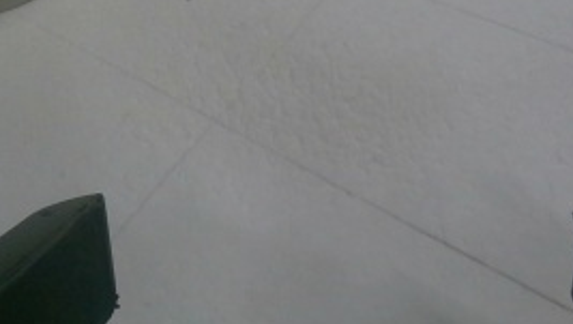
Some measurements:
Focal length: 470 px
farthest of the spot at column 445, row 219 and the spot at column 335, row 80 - The spot at column 335, row 80.
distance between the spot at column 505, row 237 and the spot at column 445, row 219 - 18 millimetres.
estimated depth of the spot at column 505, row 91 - 165 millimetres.
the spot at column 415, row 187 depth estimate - 149 millimetres.
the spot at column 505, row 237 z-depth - 138 millimetres.
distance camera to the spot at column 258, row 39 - 187 millimetres.
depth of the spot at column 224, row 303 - 135 millimetres.
